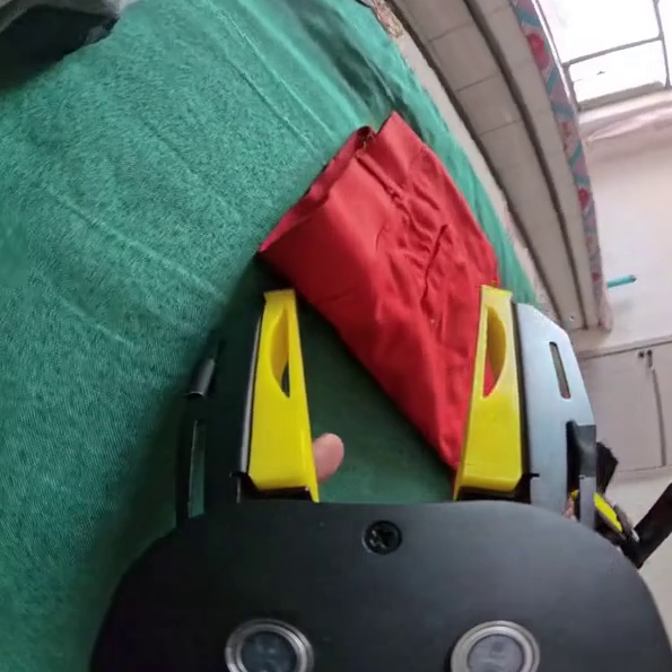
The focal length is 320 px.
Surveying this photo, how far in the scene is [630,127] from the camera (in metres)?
2.351

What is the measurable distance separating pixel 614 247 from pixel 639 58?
8.692 ft

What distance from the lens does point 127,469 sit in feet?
0.465

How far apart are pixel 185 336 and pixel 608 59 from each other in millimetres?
5055

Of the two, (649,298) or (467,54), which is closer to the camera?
(467,54)

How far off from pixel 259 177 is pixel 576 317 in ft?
11.724

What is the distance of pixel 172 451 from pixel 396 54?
0.676 meters

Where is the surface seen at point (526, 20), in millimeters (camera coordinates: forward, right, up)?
(736, 735, 1301)

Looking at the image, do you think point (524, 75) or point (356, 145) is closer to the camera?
point (356, 145)

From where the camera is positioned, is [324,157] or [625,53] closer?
[324,157]

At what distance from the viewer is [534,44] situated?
2.677 feet

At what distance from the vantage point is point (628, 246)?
8.688 feet

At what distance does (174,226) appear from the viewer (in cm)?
17.8

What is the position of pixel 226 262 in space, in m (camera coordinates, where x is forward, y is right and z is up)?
(0.202, -0.073, 0.046)

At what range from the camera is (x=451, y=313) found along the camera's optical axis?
343 millimetres

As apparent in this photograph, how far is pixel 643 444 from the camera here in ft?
6.922

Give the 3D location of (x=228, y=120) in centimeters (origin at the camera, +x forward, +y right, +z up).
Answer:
(20.9, -9.1, 16.2)

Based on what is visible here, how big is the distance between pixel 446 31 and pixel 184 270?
1540mm

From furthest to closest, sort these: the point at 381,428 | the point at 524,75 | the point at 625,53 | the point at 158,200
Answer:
the point at 625,53 > the point at 524,75 > the point at 381,428 > the point at 158,200

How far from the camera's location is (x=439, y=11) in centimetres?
83.6

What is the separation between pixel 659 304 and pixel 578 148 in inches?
99.85

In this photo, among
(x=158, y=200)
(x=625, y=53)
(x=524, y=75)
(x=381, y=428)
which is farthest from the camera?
(x=625, y=53)

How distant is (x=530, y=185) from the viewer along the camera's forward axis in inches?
60.09
